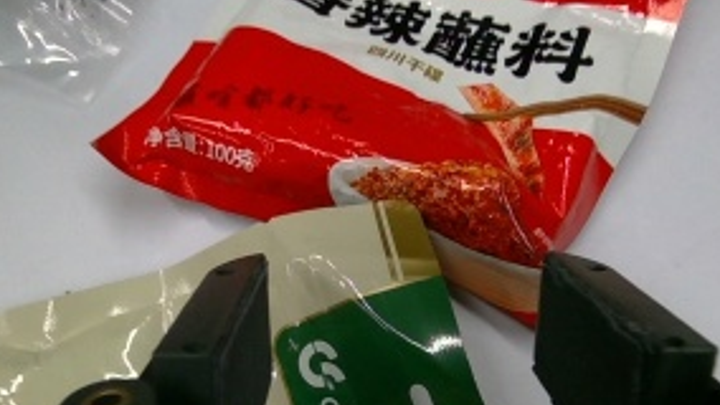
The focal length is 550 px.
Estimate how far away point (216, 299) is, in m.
0.085
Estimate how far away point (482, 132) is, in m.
0.167
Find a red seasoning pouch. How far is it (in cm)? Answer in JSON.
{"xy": [429, 79], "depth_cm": 17.8}
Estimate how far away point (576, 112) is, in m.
0.163
